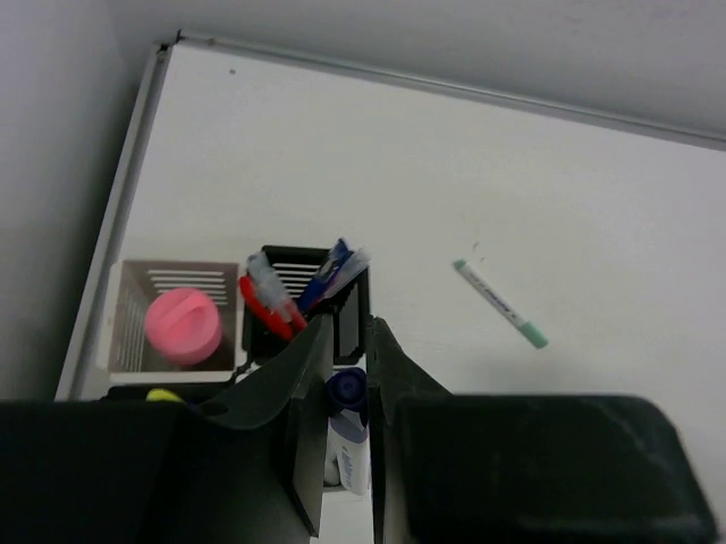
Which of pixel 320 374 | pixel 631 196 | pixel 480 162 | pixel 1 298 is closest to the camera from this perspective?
pixel 320 374

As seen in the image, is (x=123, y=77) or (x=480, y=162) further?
(x=123, y=77)

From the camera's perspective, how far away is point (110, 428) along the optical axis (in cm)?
3.3

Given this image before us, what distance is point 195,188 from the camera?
43.5 centimetres

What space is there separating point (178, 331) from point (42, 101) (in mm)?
318

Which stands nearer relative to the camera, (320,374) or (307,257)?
(320,374)

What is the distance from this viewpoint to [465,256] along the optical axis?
0.48 metres

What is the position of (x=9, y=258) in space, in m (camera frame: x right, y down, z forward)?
(-0.311, -0.012, 0.382)

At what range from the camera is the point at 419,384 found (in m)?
0.09

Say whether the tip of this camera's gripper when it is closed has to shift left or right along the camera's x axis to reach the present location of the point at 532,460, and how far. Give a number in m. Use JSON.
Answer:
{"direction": "right", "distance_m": 0.018}

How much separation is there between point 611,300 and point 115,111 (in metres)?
0.65

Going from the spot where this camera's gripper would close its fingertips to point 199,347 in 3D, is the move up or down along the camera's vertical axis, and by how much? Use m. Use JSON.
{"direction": "down", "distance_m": 0.025}

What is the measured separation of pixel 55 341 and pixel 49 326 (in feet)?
0.06

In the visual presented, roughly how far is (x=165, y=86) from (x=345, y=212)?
9.41 inches

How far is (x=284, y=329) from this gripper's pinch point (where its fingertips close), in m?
0.17

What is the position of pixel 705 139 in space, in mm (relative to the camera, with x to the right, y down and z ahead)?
(530, -208, 691)

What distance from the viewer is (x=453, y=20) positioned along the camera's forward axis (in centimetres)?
55.0

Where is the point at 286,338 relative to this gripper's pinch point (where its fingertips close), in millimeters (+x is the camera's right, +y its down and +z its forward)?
(-51, 29, 170)

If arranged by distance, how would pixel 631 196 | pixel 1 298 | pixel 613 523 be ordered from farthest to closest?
pixel 631 196, pixel 1 298, pixel 613 523

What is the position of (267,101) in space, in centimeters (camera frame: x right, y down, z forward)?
(-11.3, -19.3, 49.9)

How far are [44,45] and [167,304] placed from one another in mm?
332

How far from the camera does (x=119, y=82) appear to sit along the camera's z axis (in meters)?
0.57

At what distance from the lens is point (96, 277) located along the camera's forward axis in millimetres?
414

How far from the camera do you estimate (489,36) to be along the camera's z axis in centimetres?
57.0

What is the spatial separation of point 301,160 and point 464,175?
191mm

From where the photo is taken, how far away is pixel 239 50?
54.1cm
